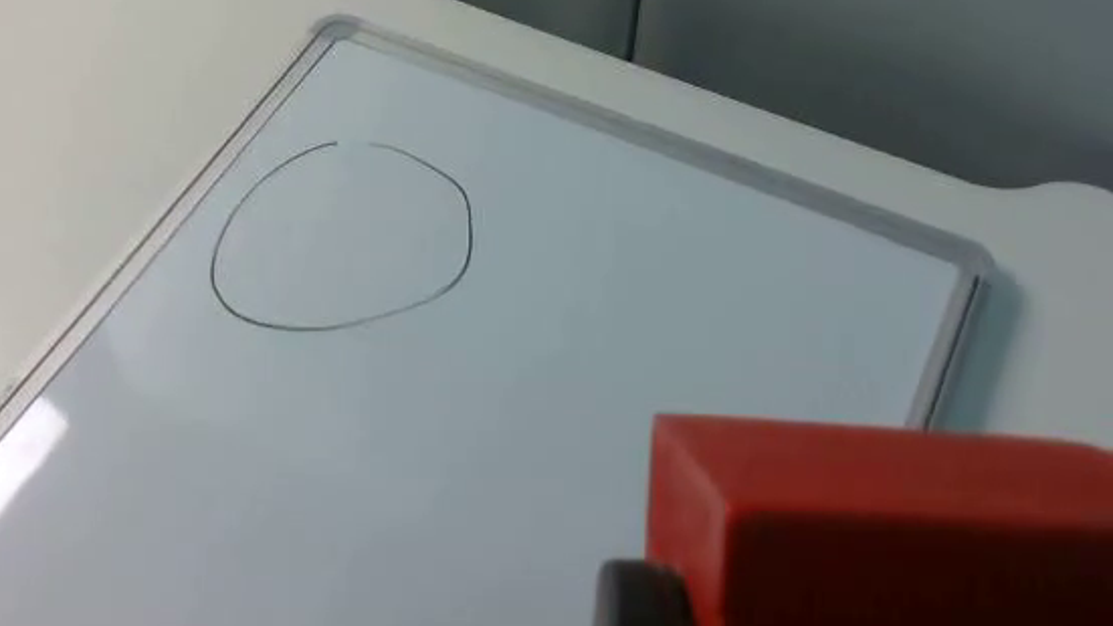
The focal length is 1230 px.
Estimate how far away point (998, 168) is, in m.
0.719
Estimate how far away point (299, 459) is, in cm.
55.4
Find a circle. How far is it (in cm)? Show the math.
Location: (342, 237)
Opposite edges: (219, 236), (473, 236)
Size in pixels = 473 − 219 = 254 px
True size ≈ 13.0 cm
Distance from the camera = focal length × true size ÷ size in pixels = 1230 × 13.0 ÷ 254 = 63.0 cm
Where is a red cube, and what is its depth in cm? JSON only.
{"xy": [901, 576], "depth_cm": 9.5}
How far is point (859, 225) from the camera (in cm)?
63.9
